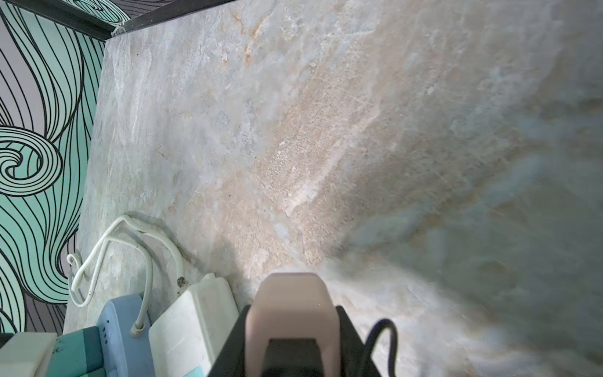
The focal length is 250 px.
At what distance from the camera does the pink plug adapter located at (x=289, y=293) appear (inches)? 3.2
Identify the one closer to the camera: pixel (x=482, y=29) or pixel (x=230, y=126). pixel (x=482, y=29)
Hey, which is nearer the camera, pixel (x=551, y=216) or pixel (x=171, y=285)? pixel (x=551, y=216)
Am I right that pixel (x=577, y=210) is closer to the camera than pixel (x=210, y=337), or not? yep
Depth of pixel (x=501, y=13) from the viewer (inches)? 4.0
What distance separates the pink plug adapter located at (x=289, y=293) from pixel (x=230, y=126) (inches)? 5.9
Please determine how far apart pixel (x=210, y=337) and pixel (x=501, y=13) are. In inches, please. 8.3
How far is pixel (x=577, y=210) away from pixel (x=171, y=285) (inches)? 10.4
